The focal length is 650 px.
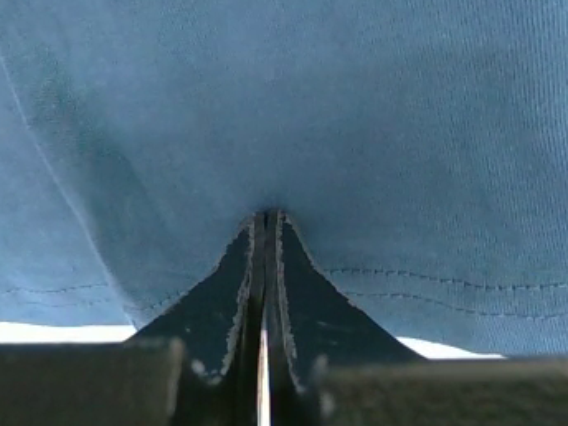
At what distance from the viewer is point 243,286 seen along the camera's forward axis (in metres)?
0.10

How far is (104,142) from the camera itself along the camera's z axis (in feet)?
0.49

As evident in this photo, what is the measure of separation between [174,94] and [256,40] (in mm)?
24

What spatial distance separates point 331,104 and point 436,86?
0.02 metres

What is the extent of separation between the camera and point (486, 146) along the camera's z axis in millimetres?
123

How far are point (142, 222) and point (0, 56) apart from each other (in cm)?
5.1

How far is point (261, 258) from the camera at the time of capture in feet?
0.38

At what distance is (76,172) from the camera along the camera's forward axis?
0.508ft

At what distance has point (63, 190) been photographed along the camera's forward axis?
16.0cm

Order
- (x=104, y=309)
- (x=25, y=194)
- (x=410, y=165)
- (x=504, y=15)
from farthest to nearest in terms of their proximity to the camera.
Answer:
1. (x=104, y=309)
2. (x=25, y=194)
3. (x=410, y=165)
4. (x=504, y=15)

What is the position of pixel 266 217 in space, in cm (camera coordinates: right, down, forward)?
(-0.4, 0.1, 14.1)

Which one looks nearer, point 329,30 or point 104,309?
point 329,30

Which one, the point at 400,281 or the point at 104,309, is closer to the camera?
the point at 400,281

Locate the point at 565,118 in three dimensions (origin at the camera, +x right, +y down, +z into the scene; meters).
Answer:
(0.051, -0.017, 0.117)

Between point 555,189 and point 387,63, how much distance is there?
41 millimetres

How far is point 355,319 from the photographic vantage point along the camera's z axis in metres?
0.09

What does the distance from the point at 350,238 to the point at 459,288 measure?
0.03m

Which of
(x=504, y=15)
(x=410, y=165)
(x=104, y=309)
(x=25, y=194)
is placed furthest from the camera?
(x=104, y=309)

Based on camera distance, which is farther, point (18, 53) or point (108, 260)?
point (108, 260)

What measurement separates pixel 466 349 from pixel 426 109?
63 mm

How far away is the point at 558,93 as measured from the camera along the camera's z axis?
0.11 metres

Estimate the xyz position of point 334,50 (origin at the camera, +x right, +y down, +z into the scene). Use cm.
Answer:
(0.9, -3.1, 12.0)

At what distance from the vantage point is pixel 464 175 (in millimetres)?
129
